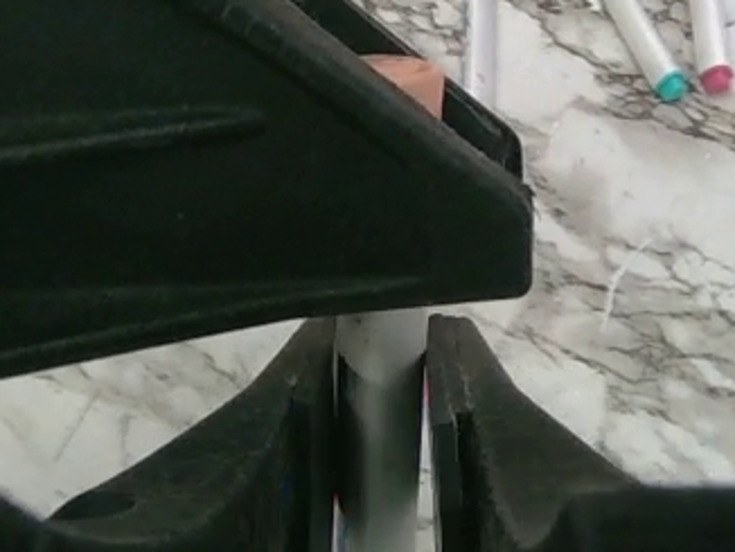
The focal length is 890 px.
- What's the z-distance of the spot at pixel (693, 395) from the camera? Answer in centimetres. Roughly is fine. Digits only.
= 31
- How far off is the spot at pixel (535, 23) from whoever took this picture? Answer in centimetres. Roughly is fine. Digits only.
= 35
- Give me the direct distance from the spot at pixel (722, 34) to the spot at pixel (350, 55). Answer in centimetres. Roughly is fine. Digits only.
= 28
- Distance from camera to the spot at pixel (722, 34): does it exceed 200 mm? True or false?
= True
